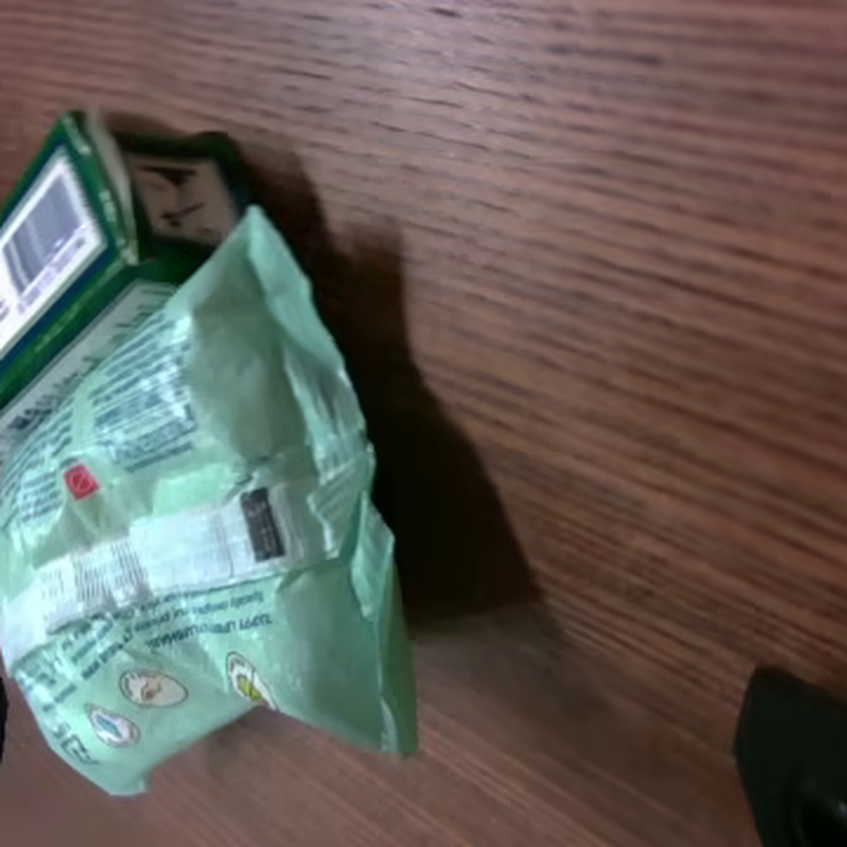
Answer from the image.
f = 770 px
fingertips → the small green box seen at (12, 297) ... 9.2cm.
